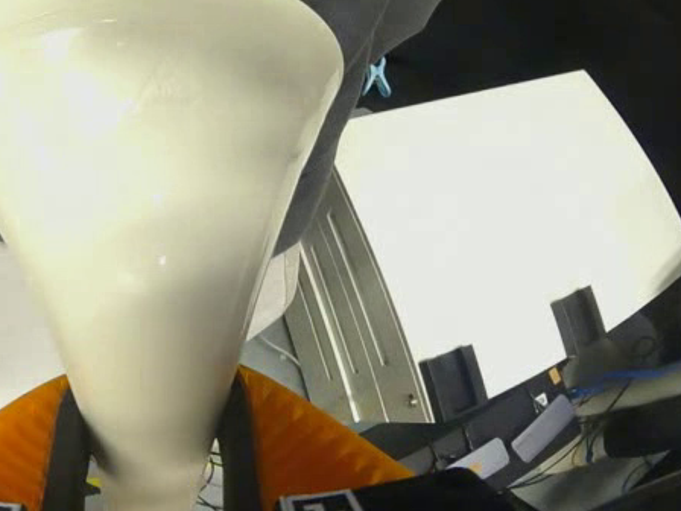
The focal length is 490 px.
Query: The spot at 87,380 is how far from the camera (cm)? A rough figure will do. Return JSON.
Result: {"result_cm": 11}
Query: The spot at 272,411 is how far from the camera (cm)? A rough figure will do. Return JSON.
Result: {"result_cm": 12}
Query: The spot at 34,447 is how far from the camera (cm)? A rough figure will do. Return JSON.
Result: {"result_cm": 9}
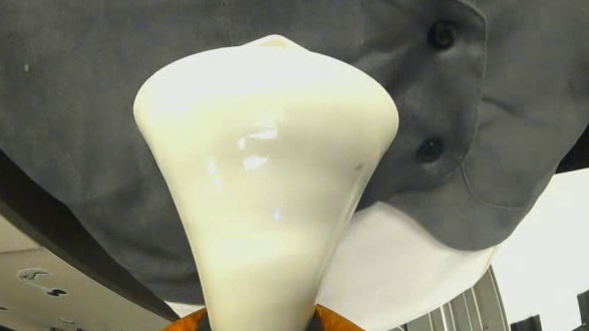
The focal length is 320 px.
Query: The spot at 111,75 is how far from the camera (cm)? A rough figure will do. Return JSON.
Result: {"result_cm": 11}
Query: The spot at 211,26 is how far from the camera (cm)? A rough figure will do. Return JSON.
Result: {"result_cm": 11}
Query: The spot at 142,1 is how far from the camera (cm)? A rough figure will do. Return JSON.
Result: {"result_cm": 9}
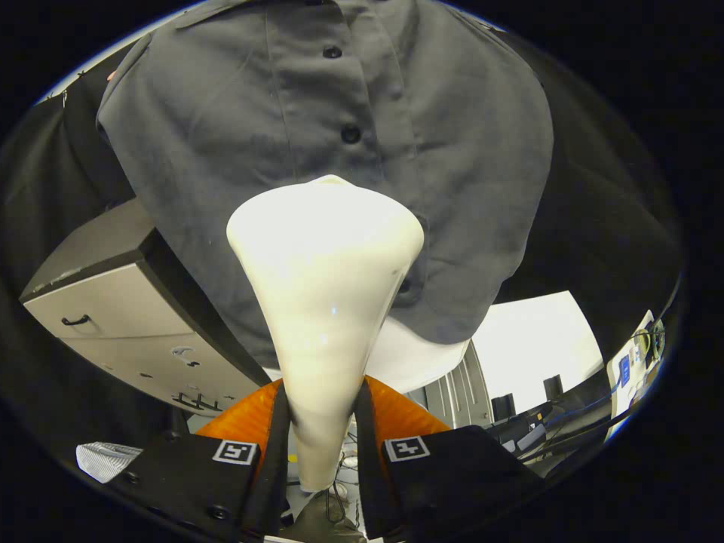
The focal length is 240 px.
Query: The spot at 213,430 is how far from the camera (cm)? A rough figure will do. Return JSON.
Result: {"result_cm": 6}
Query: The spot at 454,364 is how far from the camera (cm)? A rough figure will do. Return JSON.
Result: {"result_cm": 35}
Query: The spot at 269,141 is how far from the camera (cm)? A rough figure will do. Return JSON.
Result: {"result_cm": 16}
